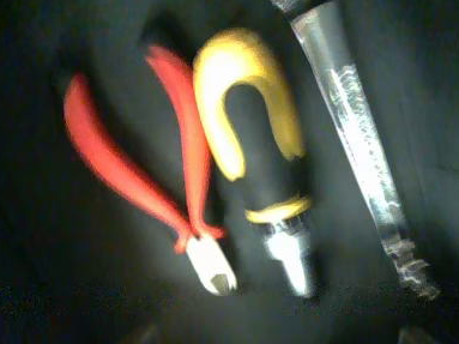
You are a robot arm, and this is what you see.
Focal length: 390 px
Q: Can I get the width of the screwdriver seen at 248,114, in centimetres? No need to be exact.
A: 3 cm.
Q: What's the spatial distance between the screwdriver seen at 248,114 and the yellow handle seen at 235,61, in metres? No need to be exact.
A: 0.02 m.
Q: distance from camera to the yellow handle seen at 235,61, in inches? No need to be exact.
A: 5 in.
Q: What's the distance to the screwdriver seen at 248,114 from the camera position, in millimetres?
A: 135 mm.
